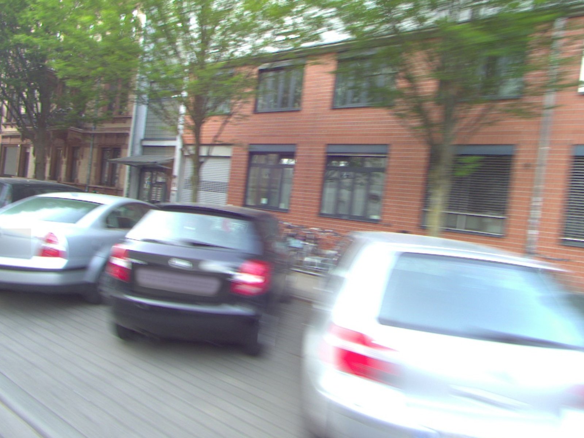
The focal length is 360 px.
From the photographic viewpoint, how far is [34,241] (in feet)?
13.8

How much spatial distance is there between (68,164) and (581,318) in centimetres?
2588

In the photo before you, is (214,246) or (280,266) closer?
(214,246)

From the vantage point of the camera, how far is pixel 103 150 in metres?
21.1

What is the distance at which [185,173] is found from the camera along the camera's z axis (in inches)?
679

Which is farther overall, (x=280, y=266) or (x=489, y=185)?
(x=489, y=185)

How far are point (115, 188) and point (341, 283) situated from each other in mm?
18730

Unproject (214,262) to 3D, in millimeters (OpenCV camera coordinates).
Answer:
(-702, 378, 3291)

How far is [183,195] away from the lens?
17.3m

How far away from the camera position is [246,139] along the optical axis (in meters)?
15.1

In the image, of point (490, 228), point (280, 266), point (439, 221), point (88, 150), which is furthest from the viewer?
point (88, 150)

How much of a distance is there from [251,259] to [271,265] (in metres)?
0.48

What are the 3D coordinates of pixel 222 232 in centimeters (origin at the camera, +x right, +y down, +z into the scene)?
(-69, 13, 362)

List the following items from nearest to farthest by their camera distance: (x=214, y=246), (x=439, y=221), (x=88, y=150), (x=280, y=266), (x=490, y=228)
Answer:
(x=214, y=246), (x=280, y=266), (x=439, y=221), (x=490, y=228), (x=88, y=150)

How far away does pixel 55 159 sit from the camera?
23.7 meters

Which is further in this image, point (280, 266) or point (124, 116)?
point (124, 116)

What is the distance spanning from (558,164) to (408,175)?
390 centimetres

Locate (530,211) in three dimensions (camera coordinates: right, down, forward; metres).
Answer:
(6.44, -0.21, 9.50)

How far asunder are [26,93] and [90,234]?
13.5m

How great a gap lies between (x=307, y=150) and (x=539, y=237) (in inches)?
308

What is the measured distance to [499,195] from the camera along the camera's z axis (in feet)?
33.0

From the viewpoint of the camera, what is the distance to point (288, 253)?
5.25m

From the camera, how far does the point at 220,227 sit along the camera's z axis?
353cm
